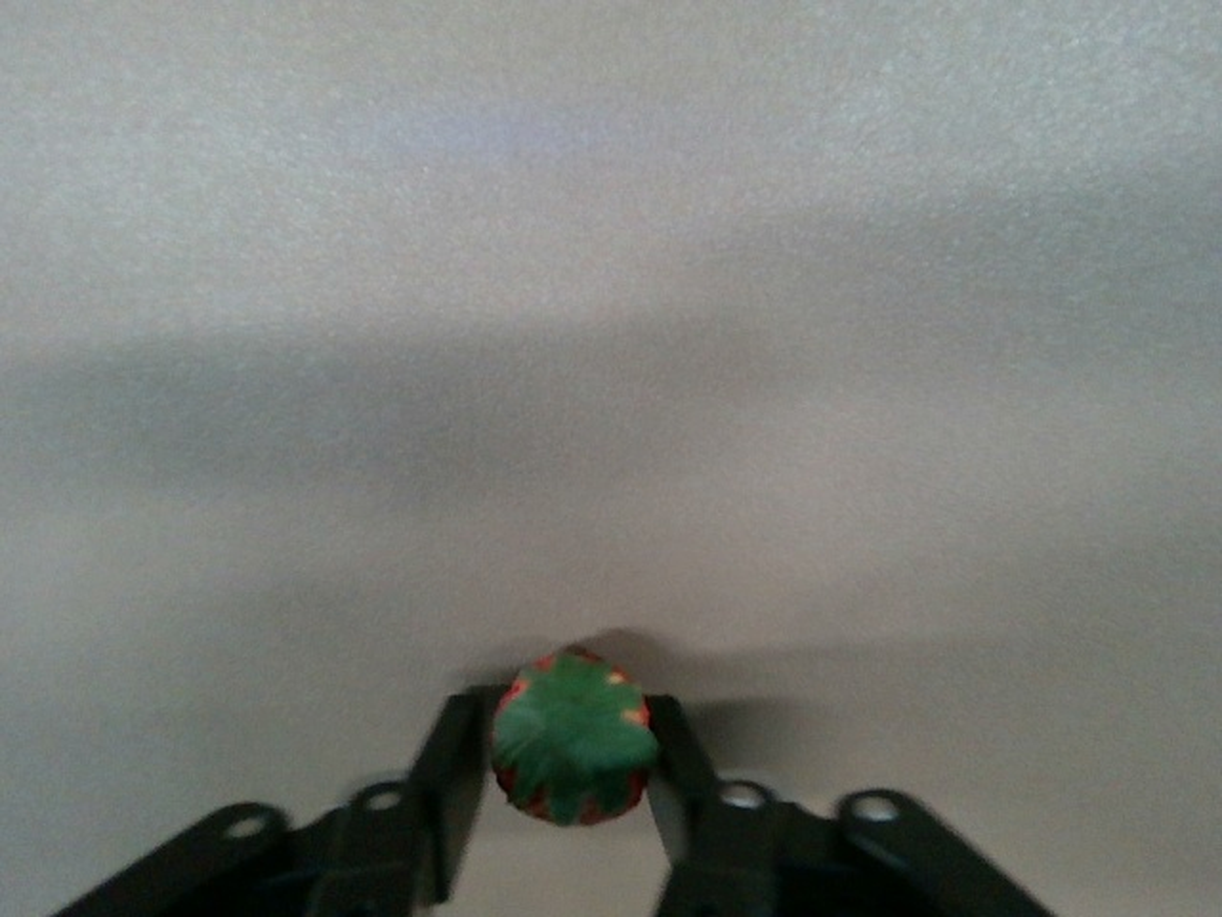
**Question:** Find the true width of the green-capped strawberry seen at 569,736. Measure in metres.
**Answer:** ~0.030 metres

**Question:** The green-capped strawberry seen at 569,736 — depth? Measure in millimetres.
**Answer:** ~131 millimetres

